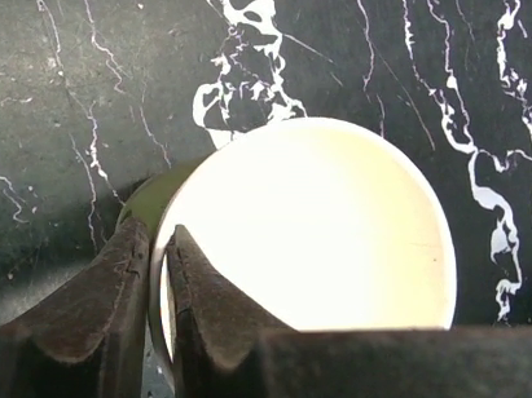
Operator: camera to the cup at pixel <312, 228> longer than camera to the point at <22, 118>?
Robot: no
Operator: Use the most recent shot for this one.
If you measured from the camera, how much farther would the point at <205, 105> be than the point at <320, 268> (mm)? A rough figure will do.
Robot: about 83mm
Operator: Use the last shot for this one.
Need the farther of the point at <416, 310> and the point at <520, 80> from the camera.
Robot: the point at <520, 80>
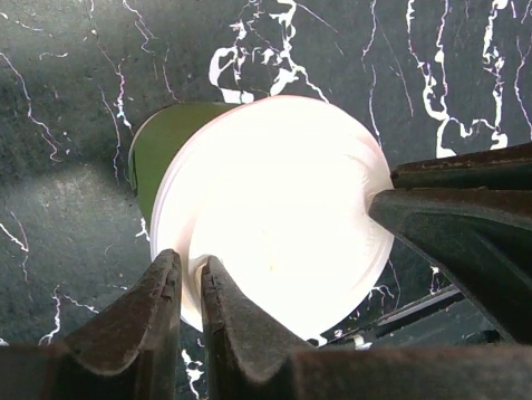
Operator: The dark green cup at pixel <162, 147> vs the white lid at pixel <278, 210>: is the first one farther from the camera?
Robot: yes
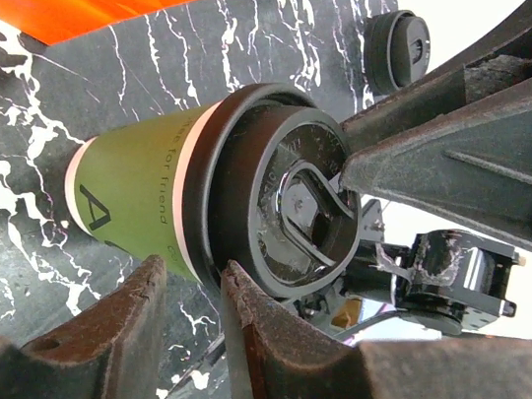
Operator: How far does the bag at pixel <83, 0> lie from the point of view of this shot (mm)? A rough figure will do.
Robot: about 153mm
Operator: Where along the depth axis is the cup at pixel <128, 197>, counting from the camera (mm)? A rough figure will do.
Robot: about 168mm
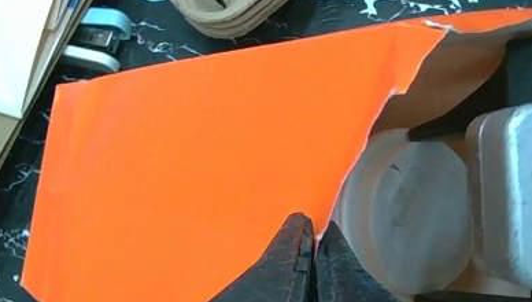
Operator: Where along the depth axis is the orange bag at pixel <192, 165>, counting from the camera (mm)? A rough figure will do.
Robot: about 189mm
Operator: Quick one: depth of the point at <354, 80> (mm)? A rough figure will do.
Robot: about 154mm
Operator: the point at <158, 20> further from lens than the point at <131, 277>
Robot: yes
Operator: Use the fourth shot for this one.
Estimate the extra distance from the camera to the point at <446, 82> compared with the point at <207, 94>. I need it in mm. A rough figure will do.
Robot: about 31mm
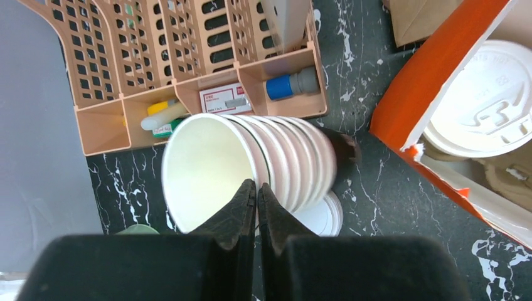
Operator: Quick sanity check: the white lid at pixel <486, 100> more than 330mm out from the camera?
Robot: no
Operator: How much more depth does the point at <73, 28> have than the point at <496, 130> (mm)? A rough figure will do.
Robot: about 201mm
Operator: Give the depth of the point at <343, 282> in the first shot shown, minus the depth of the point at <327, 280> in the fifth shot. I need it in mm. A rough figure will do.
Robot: 147mm
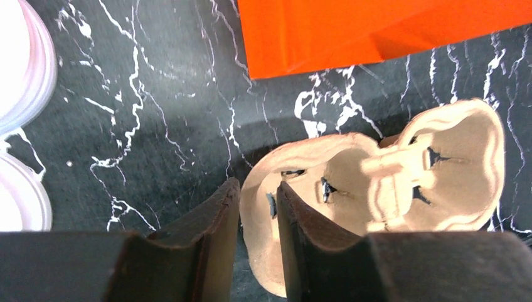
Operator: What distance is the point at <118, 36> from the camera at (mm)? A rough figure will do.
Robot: about 165mm
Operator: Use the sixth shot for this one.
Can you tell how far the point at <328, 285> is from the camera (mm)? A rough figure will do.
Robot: about 51mm
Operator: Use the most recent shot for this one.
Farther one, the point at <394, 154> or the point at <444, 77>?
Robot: the point at <444, 77>
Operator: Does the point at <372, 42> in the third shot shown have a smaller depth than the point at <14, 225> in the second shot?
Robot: no
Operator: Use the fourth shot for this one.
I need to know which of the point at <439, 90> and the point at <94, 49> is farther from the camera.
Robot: the point at <94, 49>
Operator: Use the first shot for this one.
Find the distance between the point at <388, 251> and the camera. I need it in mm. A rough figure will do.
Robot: about 174mm
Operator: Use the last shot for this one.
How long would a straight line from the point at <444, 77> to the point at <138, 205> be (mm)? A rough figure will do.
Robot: about 272mm
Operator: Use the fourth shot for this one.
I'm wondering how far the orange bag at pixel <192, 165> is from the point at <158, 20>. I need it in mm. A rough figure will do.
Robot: about 379mm
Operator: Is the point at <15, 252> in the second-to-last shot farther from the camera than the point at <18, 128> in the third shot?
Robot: yes
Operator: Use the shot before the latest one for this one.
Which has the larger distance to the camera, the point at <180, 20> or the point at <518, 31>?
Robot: the point at <180, 20>
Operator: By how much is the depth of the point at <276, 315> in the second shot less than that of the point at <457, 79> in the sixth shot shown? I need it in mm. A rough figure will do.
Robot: 81mm
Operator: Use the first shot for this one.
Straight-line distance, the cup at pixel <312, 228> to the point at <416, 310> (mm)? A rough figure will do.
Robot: about 37mm
